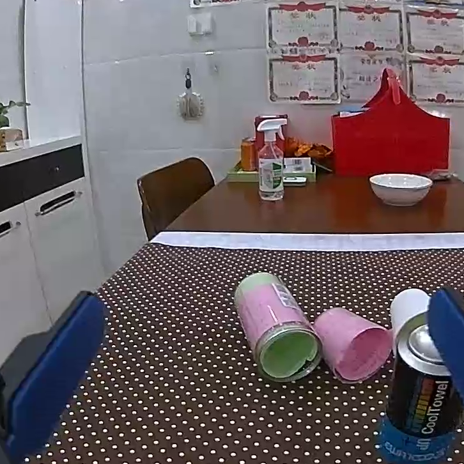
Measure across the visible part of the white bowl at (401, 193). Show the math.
Actual size ~ 14.7 cm
Opposite edges: (372, 189), (429, 189)
Size in pixels = 429 - 372 = 57 px
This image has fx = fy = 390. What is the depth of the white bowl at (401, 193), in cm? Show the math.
Depth = focal length * actual size / size in pixels = 390 * 14.7 / 57 = 100.6 cm
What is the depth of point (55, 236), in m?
1.43
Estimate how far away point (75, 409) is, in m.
0.31
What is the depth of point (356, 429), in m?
0.30
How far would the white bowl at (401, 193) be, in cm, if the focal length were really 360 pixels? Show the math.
Depth = focal length * actual size / size in pixels = 360 * 14.7 / 57 = 92.8 cm
